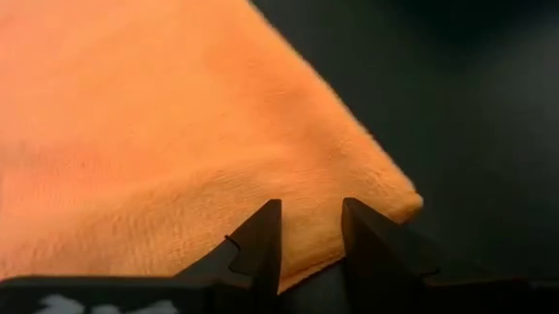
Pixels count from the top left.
> Where along the depth axis is the spot at pixel <264, 277>, counting from the camera?
A. 17.9 cm
B. 11.0 cm
C. 6.7 cm
D. 4.1 cm
C.
> If you measured straight from the spot at pixel <364, 3> to the spot at pixel <520, 204> with a ruler, what would you get?
A. 14.0 cm
B. 30.2 cm
A.
> How far is the spot at pixel <301, 52> from me, looking through this camera?
A. 17.2 cm
B. 8.5 cm
A.
> What's the camera depth reading for the spot at pixel <520, 204>?
A. 5.7 cm
B. 11.8 cm
B.
> Need the closer of the spot at pixel <539, 260> and the spot at pixel <299, 23> to the camera.
A. the spot at pixel <539, 260>
B. the spot at pixel <299, 23>
A.
> What distance is the spot at pixel <364, 3> from the camera at?
A. 8.9 cm
B. 19.1 cm
B.
> Let me check the distance from the spot at pixel <539, 260> to the spot at pixel <430, 202>.
A. 1.9 cm
B. 0.9 cm
C. 3.9 cm
C.
